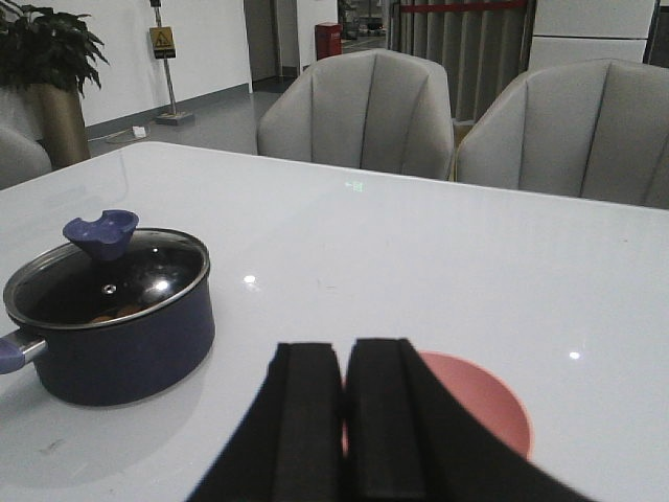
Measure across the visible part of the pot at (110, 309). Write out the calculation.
Real size ≈ 17.0 cm
Edge pixels: (107, 211), (107, 405)
Apparent size = 405 - 211 = 194 px
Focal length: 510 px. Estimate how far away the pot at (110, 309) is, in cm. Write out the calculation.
Depth = focal length · real size / apparent size = 510 · 17.0 / 194 = 44.7 cm
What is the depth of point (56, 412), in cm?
44.1
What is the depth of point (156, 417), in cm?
43.2
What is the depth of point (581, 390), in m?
0.448
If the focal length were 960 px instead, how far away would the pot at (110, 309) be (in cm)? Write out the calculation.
Depth = focal length · real size / apparent size = 960 · 17.0 / 194 = 84.1 cm
